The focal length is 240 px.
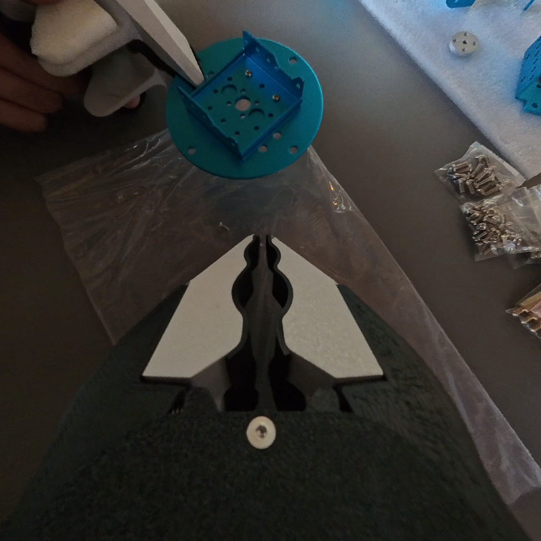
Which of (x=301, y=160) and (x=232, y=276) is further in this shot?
(x=301, y=160)

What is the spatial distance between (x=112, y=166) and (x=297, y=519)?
20.8 cm

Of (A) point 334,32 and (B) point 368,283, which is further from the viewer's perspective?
(A) point 334,32

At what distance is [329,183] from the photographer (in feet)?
0.55

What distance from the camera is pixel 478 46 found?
0.610 feet

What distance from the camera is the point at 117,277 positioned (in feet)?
0.51

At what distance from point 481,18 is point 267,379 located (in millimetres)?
315

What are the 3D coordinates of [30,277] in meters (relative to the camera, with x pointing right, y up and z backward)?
(-0.155, -0.005, -0.154)

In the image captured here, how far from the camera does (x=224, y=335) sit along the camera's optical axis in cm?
7.5

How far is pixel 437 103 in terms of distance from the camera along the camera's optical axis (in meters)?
0.18

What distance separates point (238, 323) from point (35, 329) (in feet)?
0.50

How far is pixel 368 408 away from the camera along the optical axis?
5.9 cm

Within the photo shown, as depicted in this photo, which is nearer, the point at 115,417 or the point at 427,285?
the point at 115,417

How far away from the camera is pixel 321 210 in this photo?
16.5cm

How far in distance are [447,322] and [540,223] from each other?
0.271 feet

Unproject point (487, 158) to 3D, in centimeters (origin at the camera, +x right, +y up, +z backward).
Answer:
(14.5, 7.5, -16.5)

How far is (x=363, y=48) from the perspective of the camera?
7.51 inches
